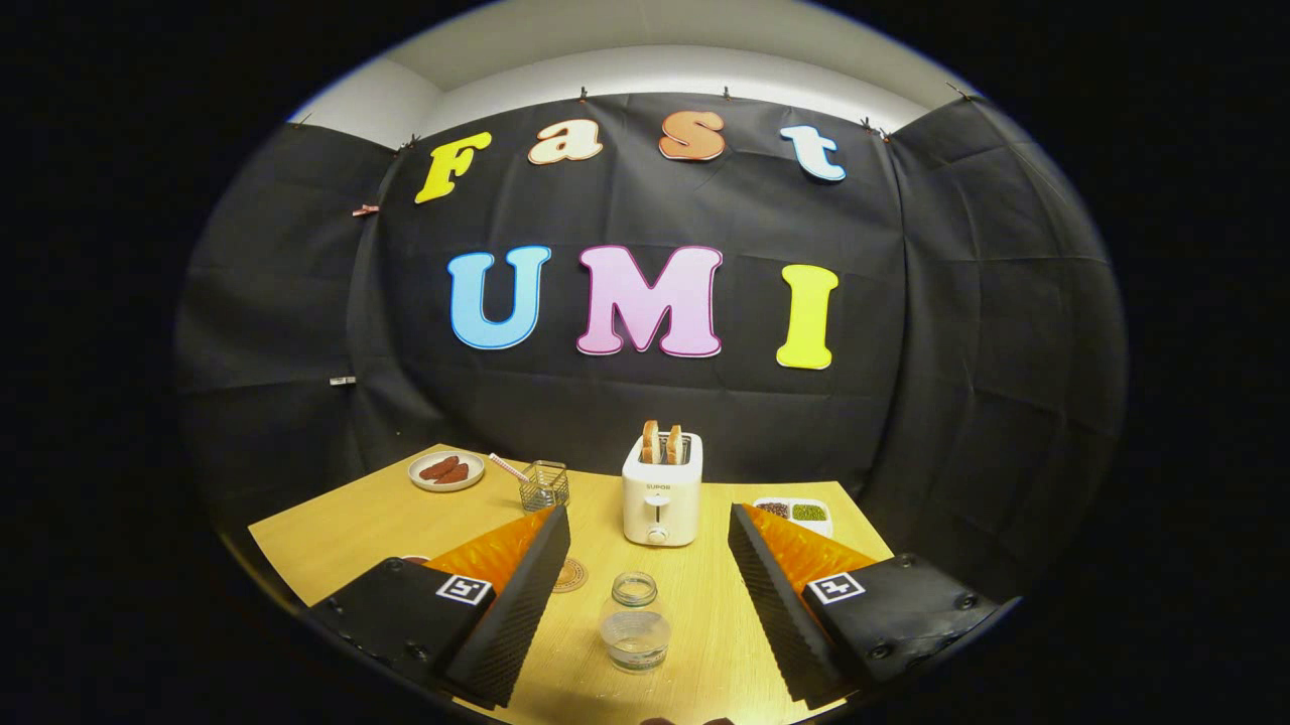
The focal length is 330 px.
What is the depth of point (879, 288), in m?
0.704
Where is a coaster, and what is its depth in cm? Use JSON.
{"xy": [570, 580], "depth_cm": 36.1}
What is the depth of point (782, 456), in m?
0.780
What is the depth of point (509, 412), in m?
0.820
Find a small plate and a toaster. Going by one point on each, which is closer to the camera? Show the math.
Small plate: pixel (431, 459), depth ~ 68.5 cm
Toaster: pixel (660, 486), depth ~ 43.9 cm
Depths: 43.9 < 68.5
Answer: toaster
